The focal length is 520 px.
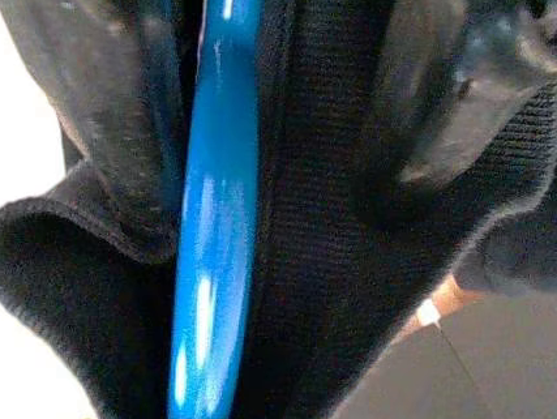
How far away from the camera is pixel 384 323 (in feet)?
0.271

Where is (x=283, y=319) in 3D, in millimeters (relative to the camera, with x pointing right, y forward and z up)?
(1, 94, -20)

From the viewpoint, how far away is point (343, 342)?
0.281ft

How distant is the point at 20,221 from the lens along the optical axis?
7.6 cm

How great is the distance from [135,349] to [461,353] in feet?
2.852

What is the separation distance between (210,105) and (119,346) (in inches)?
1.53

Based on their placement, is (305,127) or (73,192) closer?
(73,192)

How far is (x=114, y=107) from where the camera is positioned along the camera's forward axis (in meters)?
0.061

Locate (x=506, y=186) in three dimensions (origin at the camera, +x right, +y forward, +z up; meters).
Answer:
(0.037, 0.084, 0.004)

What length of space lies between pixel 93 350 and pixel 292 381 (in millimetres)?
33

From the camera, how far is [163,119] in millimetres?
65

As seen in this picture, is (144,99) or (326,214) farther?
(326,214)

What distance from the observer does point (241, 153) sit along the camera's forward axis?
0.210 ft

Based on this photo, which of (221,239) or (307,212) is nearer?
(221,239)

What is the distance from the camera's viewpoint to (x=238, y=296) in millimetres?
65

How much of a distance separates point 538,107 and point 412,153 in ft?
0.069

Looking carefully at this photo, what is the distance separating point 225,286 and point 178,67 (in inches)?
1.13

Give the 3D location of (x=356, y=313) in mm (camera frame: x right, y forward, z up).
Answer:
(13, 88, -18)

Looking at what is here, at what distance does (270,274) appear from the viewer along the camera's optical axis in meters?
0.098

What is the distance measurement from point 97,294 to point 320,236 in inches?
1.60

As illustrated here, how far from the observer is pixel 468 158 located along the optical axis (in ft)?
0.223
